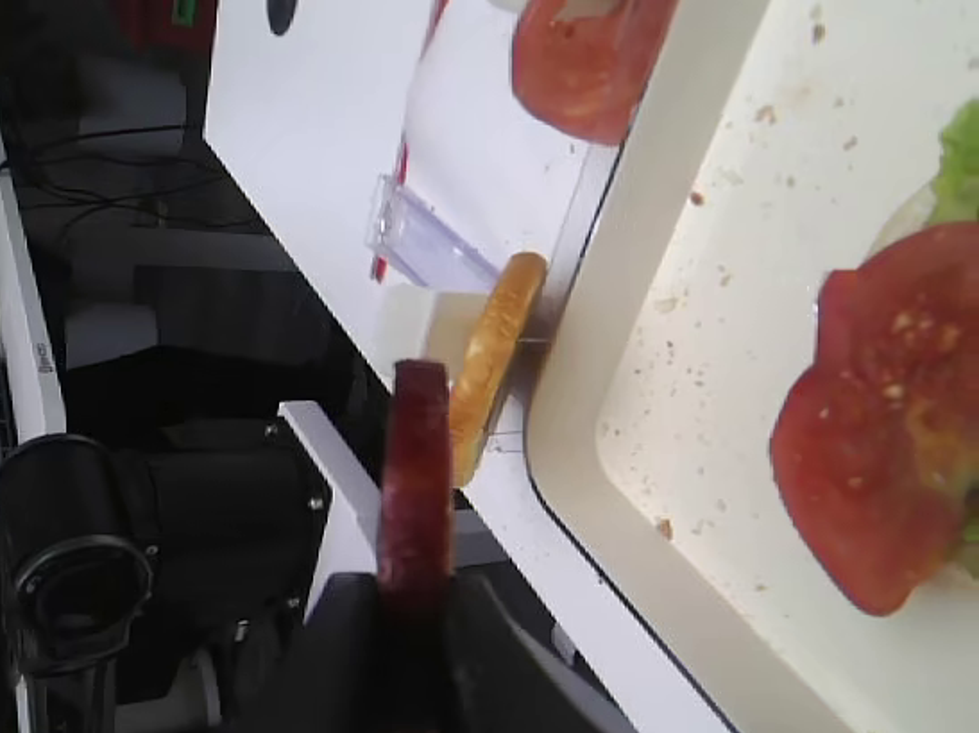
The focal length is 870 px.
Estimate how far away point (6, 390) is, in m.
0.991
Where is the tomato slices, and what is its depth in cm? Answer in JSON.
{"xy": [881, 449], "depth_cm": 18.6}
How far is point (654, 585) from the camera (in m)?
0.266
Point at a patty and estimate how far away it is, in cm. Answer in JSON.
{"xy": [419, 519], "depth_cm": 11.0}
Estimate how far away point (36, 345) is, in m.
0.792
